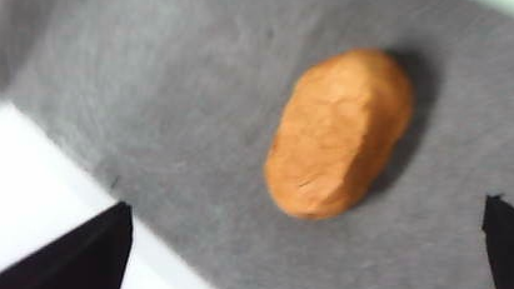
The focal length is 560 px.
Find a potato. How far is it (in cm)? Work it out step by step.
Pixel: (345, 115)
Opposite edges: (290, 214), (380, 52)
Apparent size = sqrt((380 - 290)^2 + (214 - 52)^2) = 185 px
Physical size: about 8.9 cm
Depth = focal length * physical size / apparent size = 560 * 8.9 / 185 = 26.9 cm
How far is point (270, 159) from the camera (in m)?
0.275
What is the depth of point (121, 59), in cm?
38.9
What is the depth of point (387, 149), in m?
0.281
